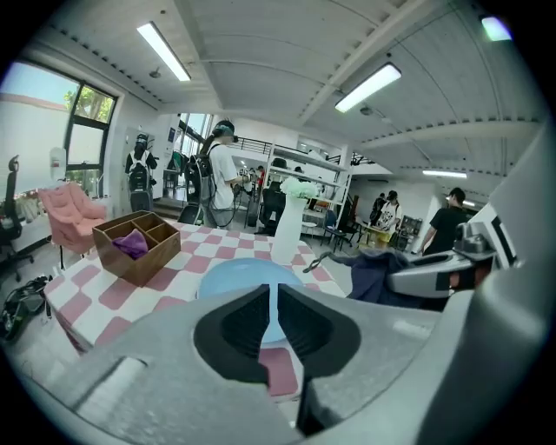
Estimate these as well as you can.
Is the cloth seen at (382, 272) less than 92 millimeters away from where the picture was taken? No
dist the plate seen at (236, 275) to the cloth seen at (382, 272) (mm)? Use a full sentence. The plate seen at (236, 275) and the cloth seen at (382, 272) are 311 millimeters apart.
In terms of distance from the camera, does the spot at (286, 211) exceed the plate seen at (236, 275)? Yes
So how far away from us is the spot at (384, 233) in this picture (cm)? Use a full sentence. In this image, the depth of the spot at (384, 233) is roughly 233.5 centimeters.
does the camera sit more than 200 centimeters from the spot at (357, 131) Yes
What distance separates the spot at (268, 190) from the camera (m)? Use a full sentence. The camera sees the spot at (268, 190) at a depth of 2.125 meters.
